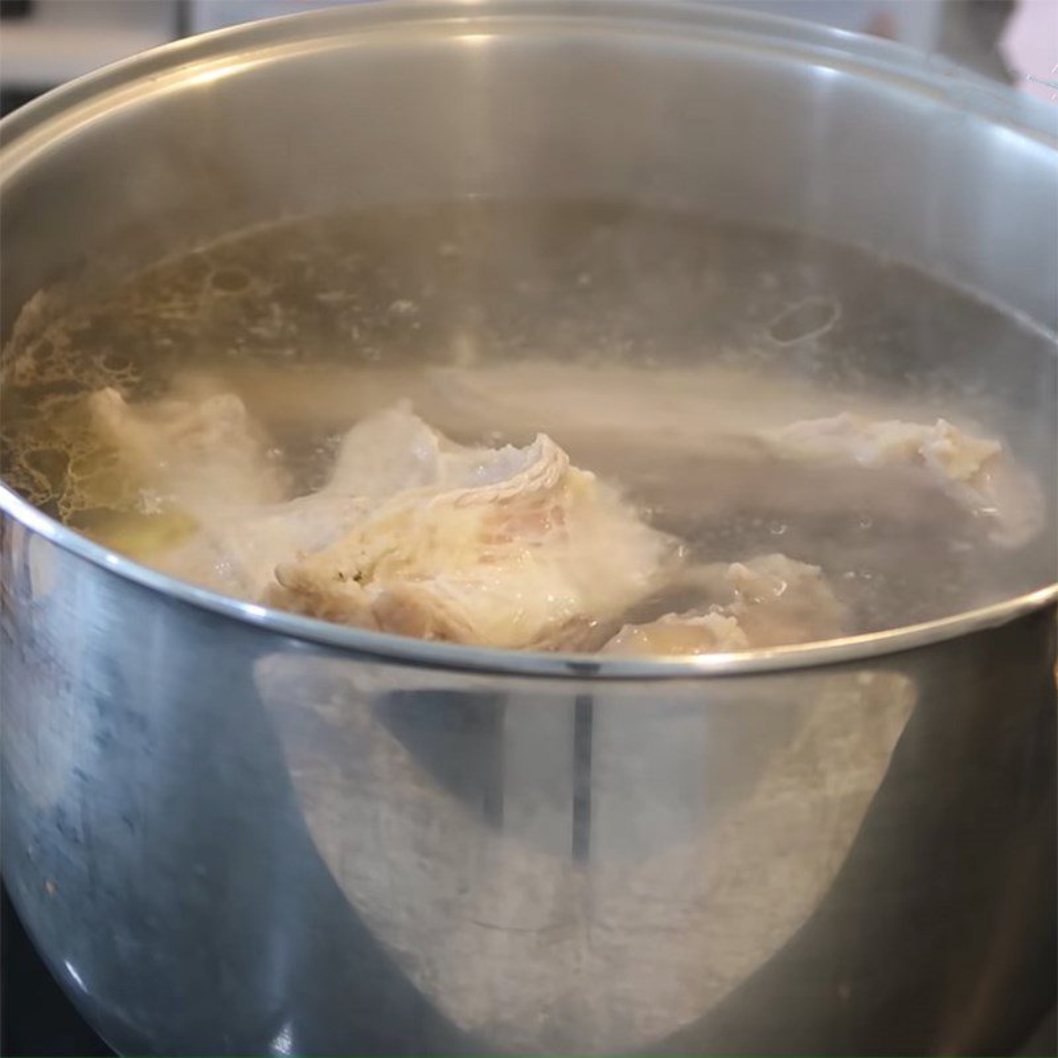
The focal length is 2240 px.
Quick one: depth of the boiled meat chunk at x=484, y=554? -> 21.4 in, roughly.
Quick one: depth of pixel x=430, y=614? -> 20.0 in, roughly.
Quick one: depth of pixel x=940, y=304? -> 26.5 in, roughly.
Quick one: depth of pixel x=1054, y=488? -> 23.7 in, roughly.
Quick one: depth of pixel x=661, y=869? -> 17.7 in, roughly.
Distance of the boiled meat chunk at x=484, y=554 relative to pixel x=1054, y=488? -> Roughly 6.5 in in a straight line.
